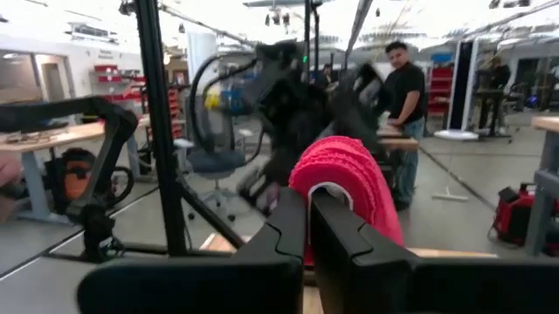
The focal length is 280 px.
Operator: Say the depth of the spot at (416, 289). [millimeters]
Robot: 37mm or so.
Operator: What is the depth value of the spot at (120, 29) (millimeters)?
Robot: Somewhere near 4928mm.
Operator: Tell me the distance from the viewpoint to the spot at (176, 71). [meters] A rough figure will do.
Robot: I'd estimate 5.12m.
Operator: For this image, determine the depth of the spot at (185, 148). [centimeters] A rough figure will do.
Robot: Somewhere near 273cm.
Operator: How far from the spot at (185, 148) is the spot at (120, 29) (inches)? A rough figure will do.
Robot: Close to 143in.
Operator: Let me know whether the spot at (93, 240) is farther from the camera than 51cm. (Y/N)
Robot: Y.
